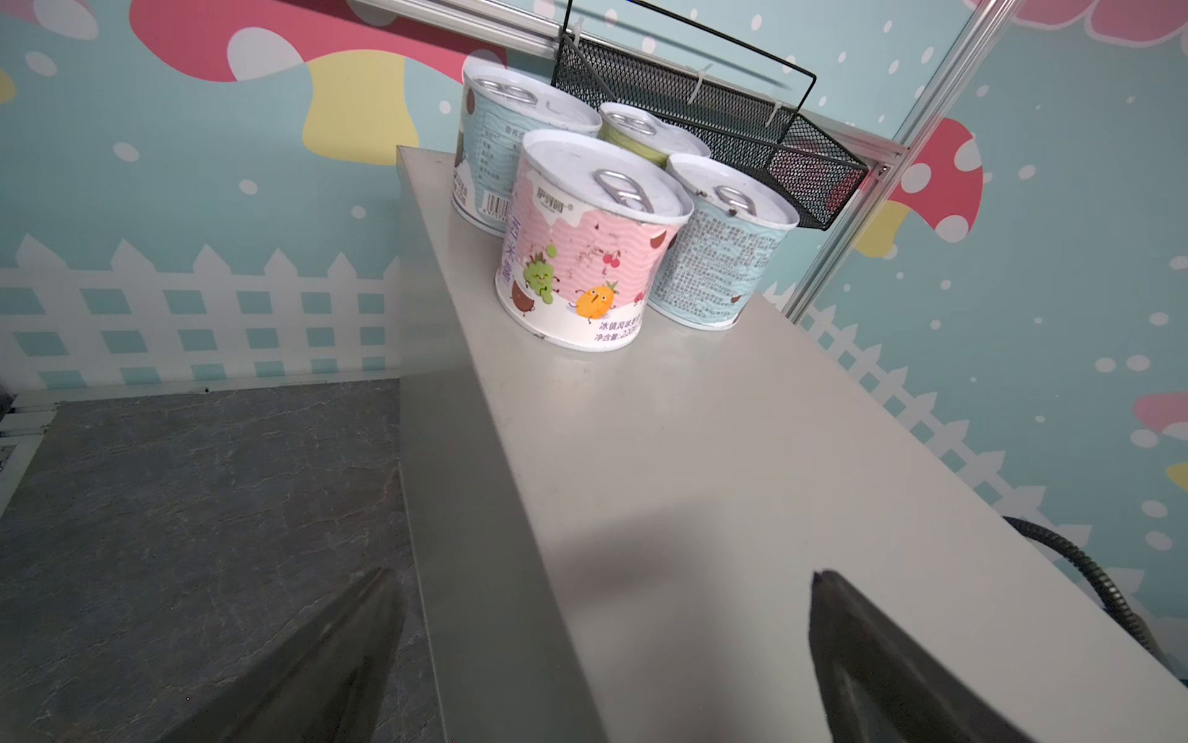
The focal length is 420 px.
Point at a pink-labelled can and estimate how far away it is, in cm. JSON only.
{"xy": [600, 210], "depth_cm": 14.6}
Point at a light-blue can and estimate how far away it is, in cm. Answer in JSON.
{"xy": [724, 246], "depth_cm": 20.2}
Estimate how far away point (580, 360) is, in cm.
17.9
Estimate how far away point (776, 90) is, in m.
0.59
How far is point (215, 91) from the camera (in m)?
0.37
